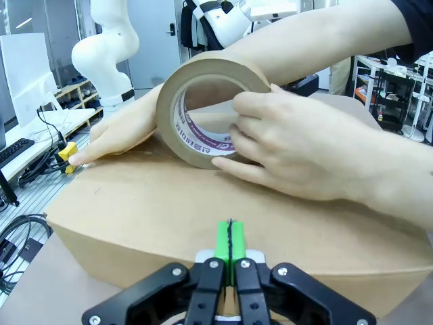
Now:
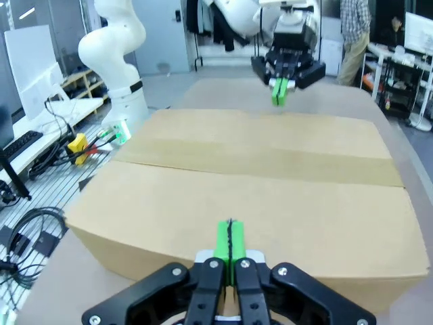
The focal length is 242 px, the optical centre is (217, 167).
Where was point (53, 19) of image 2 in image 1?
[49, 28]
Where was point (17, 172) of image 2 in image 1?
[7, 179]
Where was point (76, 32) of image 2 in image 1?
[71, 43]
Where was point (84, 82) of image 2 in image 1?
[78, 94]
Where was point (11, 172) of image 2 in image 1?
[1, 178]
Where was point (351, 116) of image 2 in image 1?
hidden
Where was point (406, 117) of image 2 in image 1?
[399, 129]
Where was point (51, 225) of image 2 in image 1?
[38, 232]
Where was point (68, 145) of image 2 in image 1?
[59, 153]
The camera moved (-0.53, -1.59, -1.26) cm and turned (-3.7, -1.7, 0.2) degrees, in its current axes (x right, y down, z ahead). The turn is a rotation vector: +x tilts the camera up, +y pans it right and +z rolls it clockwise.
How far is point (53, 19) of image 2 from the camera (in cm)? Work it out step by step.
Match in image 1: (49, 28)
Lens distortion: too large to triangulate
Depth: about 211.8 cm
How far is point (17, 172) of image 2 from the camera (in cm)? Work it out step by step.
Match in image 1: (7, 179)
Lens distortion: too large to triangulate
Depth: about 63.7 cm
